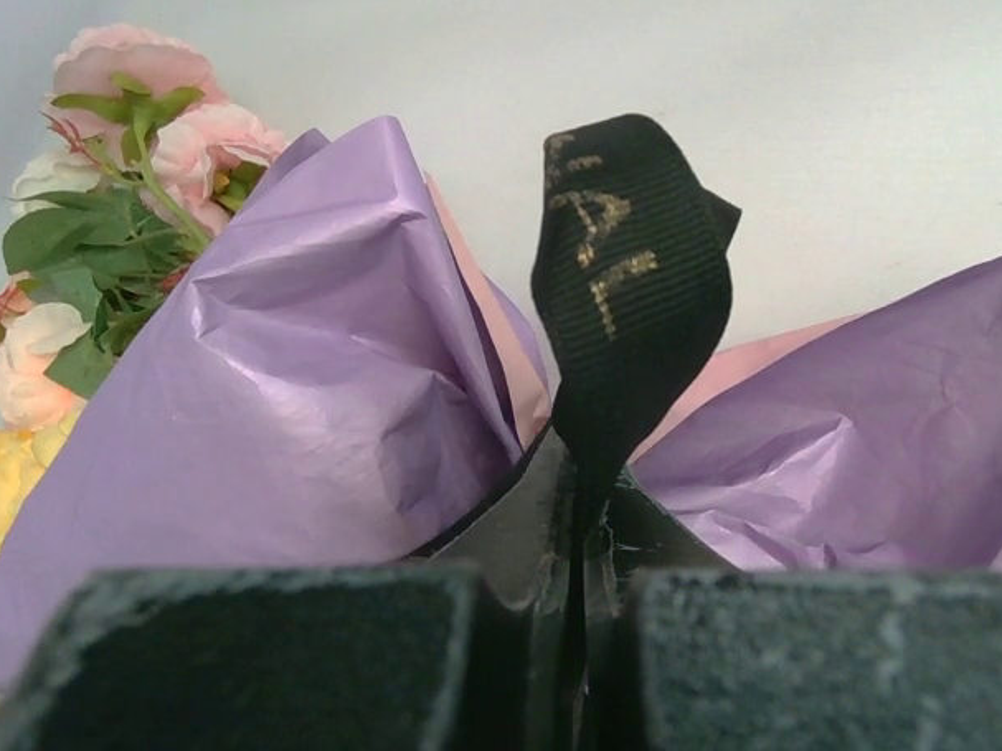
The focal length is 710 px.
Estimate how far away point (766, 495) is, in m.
0.183
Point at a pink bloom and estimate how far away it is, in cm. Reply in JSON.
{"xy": [218, 139], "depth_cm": 32.9}
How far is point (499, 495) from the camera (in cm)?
10.6
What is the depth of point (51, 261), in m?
0.325
